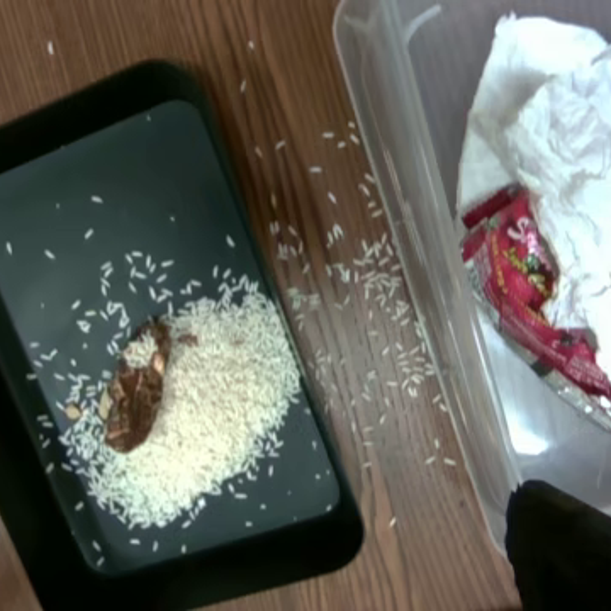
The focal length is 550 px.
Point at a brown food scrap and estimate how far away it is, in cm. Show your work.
Position in the image: (138, 382)
Edges: (112, 382), (162, 391)
Size in the image = √((162 - 112)² + (391 - 382)²) = 51 px
True size ≈ 2.7 cm
Distance from the camera = focal length · true size / size in the image = 550 · 2.7 / 51 = 29.1 cm
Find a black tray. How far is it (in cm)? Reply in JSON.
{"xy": [119, 145], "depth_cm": 29.6}
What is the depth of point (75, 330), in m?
0.317
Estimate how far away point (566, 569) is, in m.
0.079
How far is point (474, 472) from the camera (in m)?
0.308
